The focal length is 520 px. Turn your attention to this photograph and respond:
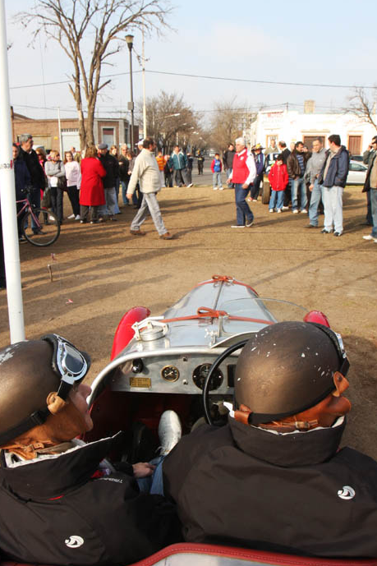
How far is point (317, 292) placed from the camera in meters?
7.47

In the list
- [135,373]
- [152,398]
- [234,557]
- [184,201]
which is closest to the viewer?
[234,557]

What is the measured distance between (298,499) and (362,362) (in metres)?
3.89

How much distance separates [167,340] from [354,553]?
1722mm

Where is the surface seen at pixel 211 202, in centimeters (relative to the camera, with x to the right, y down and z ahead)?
(83, -290, 1872)

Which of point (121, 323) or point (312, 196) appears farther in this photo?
point (312, 196)

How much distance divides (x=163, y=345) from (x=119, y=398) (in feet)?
1.78

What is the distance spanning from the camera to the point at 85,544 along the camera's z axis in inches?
61.7

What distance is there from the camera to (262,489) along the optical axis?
1.59m

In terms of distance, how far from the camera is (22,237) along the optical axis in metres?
10.9

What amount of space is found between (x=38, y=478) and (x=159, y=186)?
30.9 feet

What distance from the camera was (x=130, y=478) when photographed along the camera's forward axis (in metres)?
1.81

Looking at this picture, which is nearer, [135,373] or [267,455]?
[267,455]

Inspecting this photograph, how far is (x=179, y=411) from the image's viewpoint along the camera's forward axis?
138 inches

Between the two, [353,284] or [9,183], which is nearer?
[9,183]

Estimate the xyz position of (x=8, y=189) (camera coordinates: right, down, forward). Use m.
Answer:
(-1.33, -0.69, 3.83)

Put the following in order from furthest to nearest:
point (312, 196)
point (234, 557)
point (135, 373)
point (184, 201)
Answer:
point (184, 201) → point (312, 196) → point (135, 373) → point (234, 557)

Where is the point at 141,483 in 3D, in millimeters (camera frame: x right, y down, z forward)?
(-212, 905, 2347)

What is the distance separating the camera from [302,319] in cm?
393

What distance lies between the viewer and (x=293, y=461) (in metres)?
1.59

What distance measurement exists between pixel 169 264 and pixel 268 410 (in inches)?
301

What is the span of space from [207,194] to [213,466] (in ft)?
66.2

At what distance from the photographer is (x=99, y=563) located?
159 cm
